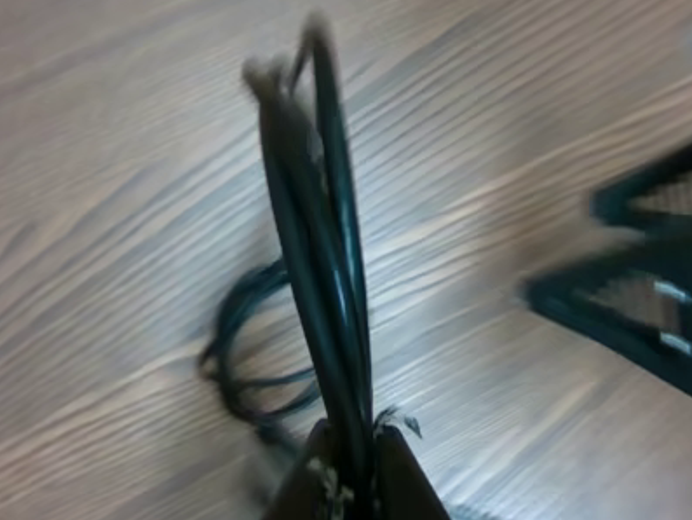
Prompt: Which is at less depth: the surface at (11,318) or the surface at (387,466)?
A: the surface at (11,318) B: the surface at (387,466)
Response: B: the surface at (387,466)

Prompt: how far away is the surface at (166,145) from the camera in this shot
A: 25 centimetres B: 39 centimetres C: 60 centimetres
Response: B: 39 centimetres

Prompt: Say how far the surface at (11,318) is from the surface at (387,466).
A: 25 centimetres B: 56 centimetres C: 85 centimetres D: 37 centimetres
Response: D: 37 centimetres

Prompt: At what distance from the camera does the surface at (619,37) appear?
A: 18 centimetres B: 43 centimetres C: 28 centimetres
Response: B: 43 centimetres

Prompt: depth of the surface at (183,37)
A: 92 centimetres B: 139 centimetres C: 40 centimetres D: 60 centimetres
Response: C: 40 centimetres

